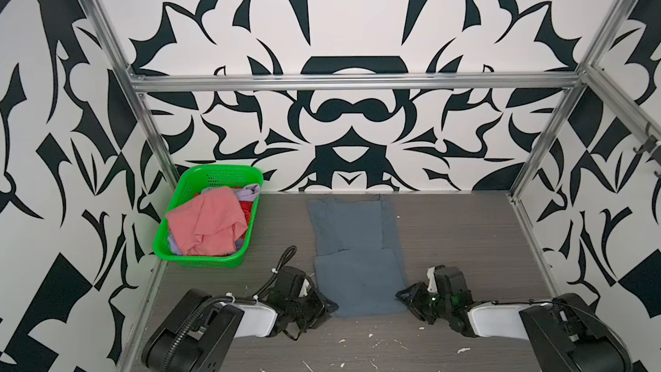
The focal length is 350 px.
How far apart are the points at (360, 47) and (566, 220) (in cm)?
74.6
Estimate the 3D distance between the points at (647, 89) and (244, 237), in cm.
101.5
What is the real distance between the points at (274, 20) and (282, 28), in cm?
2.4
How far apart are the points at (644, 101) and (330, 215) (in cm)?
82.3
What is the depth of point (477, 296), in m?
0.773
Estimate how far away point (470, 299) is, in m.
0.777
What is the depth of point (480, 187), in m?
1.278
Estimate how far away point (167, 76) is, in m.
0.957
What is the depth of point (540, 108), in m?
1.033
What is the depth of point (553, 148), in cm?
108.8
